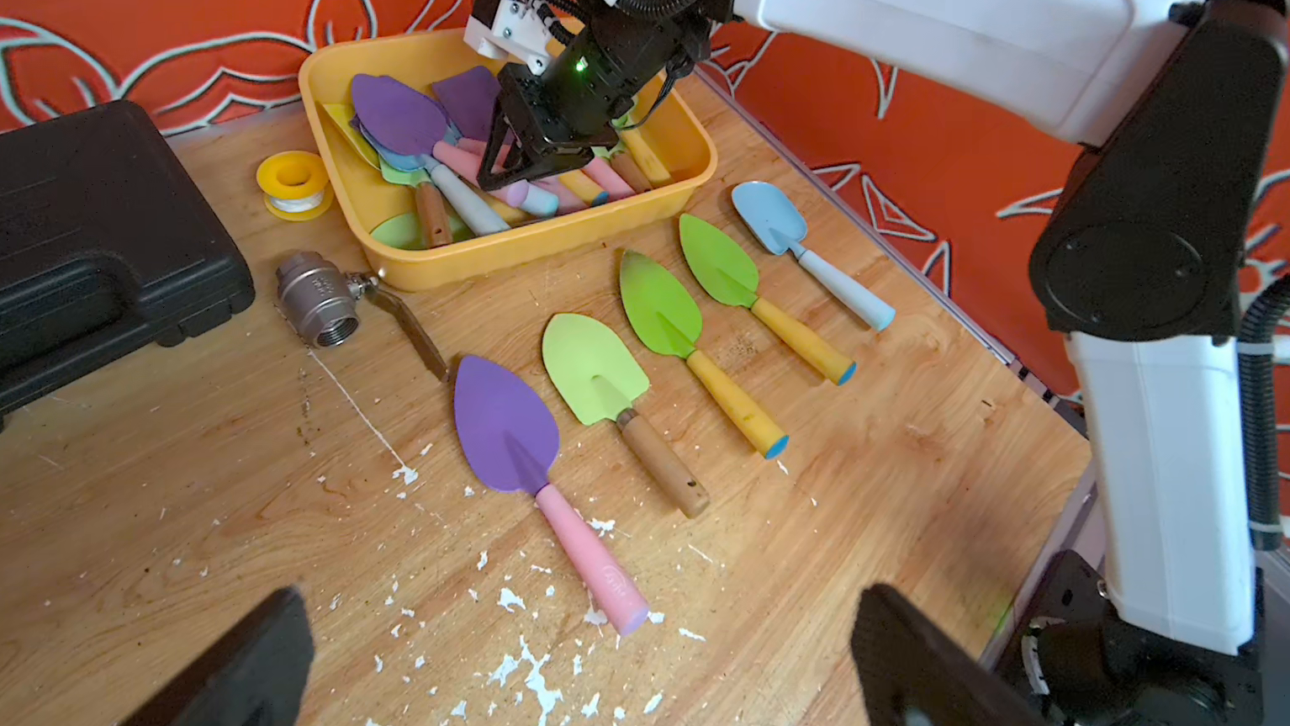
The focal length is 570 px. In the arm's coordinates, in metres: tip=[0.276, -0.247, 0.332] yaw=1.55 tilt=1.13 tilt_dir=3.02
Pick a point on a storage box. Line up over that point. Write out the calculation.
Storage box: at (547, 246)
Going straight down, the gripper lands at: (469, 714)
Offset right in the image ~ 0.030 m
Offset up in the image ~ 0.313 m
Image right, in the arm's axes = (cos(yaw), sin(yaw)) = (cos(1.55), sin(1.55)) = (0.021, 1.000)
Image up, in the arm's axes = (-sin(yaw), cos(yaw)) = (-1.000, 0.021)
Move = offset right * image right + offset up * image up = 0.030 * (0.021, 1.000) + 0.313 * (-1.000, 0.021) = (-0.312, 0.037) m
Goal = tip + move = (0.276, -0.247) + (-0.312, 0.037) = (-0.036, -0.210) m
Length of the move = sqrt((-0.312)**2 + 0.037**2) = 0.314 m
Lined up before the move (within 0.02 m)? 0.314 >= 0.02, so no
